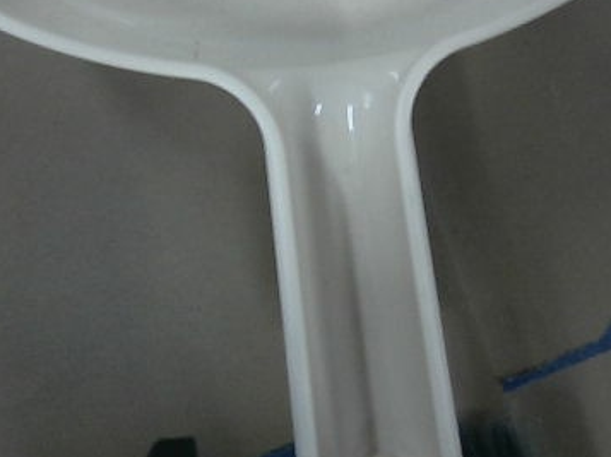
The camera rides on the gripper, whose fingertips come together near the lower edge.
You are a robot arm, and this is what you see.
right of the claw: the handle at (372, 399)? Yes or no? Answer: no
